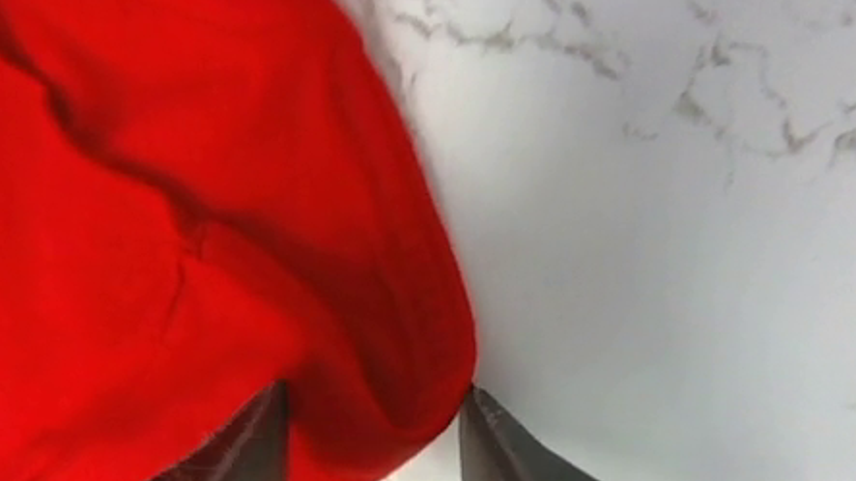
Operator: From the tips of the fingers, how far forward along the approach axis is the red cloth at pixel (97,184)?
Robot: Around 0.053 metres forward.
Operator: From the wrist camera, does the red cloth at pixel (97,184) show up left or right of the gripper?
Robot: Going by the photo, left.
